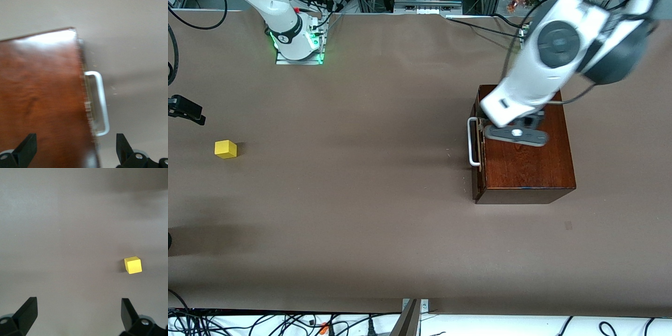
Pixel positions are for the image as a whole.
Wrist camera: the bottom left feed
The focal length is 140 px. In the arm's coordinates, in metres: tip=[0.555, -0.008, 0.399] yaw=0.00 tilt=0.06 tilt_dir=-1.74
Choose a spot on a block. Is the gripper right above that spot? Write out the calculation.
Block: at (133, 265)
Going straight down, the gripper lands at: (87, 247)
Gap right in the picture ≈ 0.170 m
Gap up in the picture ≈ -0.064 m
Picture right, in the arm's axes = (cos(yaw), sin(yaw)) = (cos(0.00), sin(0.00)) = (1.000, 0.000)
Picture up, in the arm's axes = (-sin(yaw), cos(yaw)) = (0.000, 1.000)
Move = gap right × picture right + gap up × picture up = 0.170 × (1.000, 0.000) + (-0.064) × (0.000, 1.000) = (0.170, -0.064) m
Target = tip + move = (0.555, -0.008) + (0.170, -0.064) = (0.725, -0.072) m
Distance to move = √(0.170² + (-0.064)²) = 0.182 m
Lined up (within 0.02 m)? 0.182 ≥ 0.02, so no
